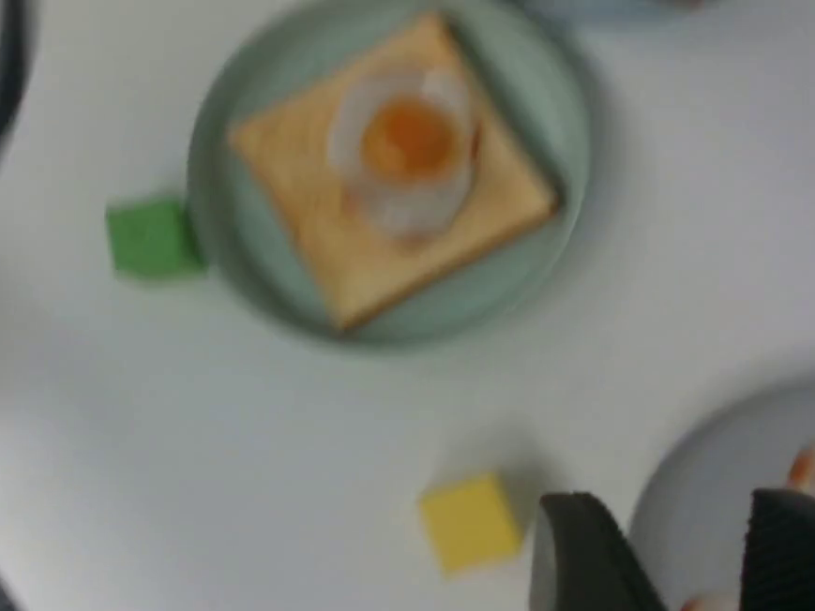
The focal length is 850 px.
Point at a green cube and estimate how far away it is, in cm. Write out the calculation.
Pixel: (153, 245)
Opposite edges: (112, 247), (192, 232)
Size in pixels = sqrt((192 - 112)^2 + (247 - 232)^2) = 81 px
Physical size: about 3.8 cm
Depth = focal length * physical size / size in pixels = 850 * 3.8 / 81 = 39.9 cm
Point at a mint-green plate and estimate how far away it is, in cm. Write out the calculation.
Pixel: (299, 50)
Opposite edges: (188, 172), (589, 172)
Size in pixels = 589 - 188 = 401 px
Physical size: about 18.7 cm
Depth = focal length * physical size / size in pixels = 850 * 18.7 / 401 = 39.6 cm
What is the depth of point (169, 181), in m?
0.437
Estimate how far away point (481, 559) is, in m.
0.347
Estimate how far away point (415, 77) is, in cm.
39.3
